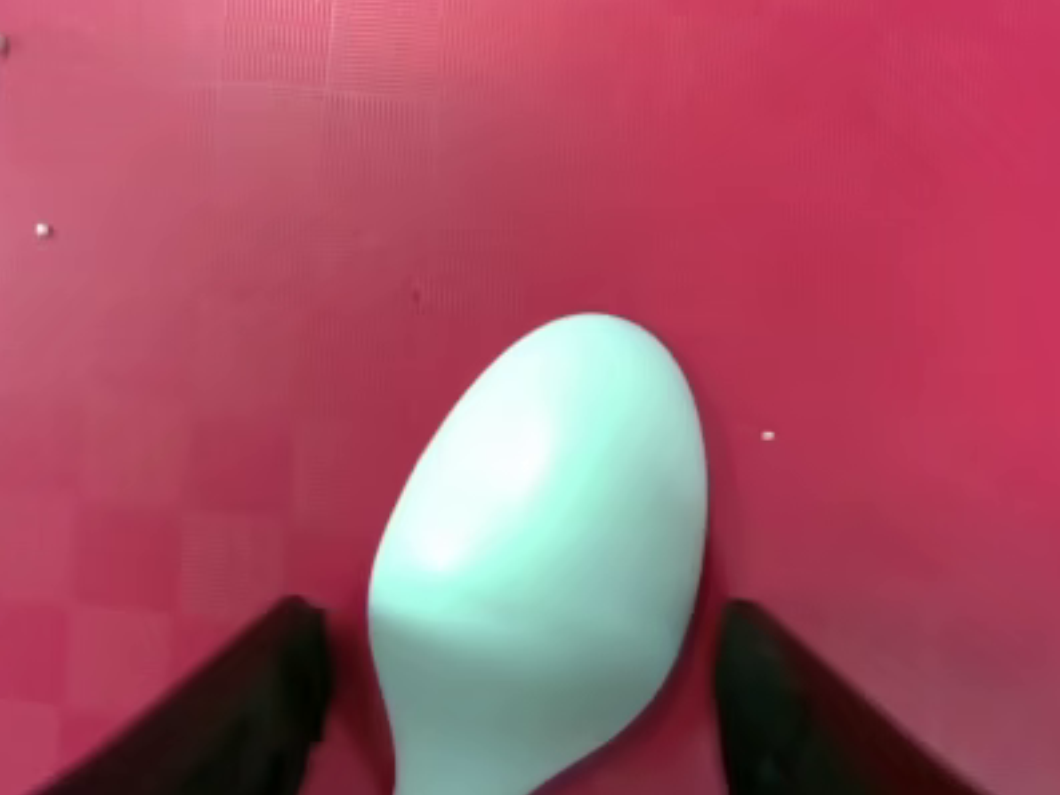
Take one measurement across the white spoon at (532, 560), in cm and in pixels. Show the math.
True size ≈ 3.6 cm
Edge pixels: (375, 560), (700, 560)
Size in the image = 700 - 375 = 325 px
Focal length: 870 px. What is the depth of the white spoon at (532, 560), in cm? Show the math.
Distance = focal length × true size / size in the image = 870 × 3.6 / 325 = 9.6 cm
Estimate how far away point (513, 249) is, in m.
0.10
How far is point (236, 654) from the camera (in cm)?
7.6
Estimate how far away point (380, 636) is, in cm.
9.3
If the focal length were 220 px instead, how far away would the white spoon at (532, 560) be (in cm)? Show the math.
Distance = focal length × true size / size in the image = 220 × 3.6 / 325 = 2.4 cm
